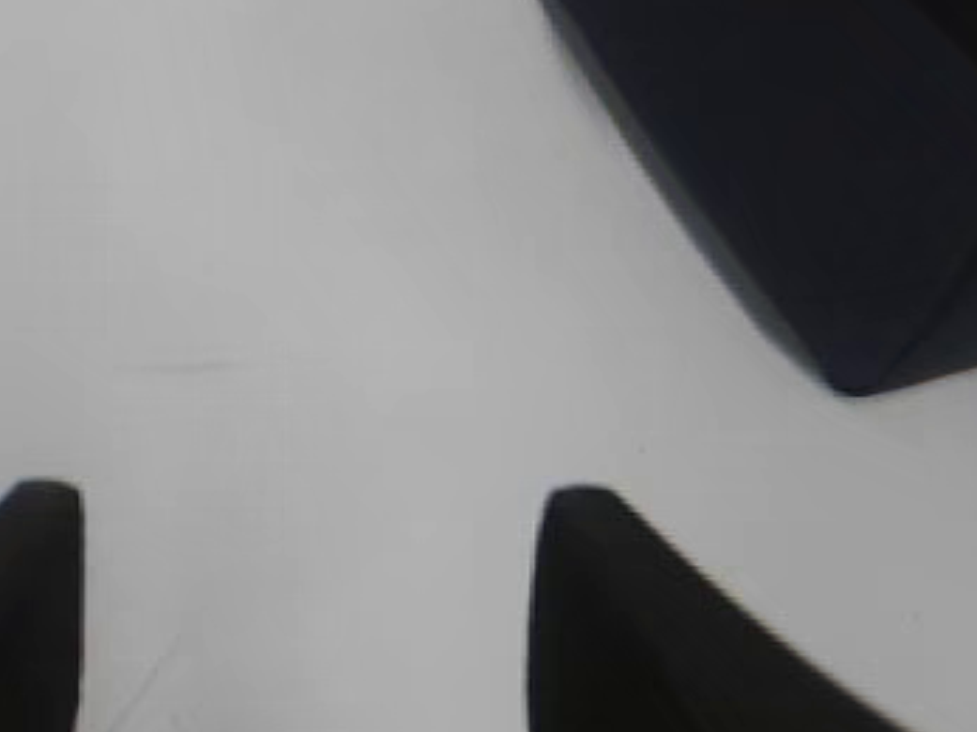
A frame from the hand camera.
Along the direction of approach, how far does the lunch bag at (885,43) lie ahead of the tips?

~26.7cm

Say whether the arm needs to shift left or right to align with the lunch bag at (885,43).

right

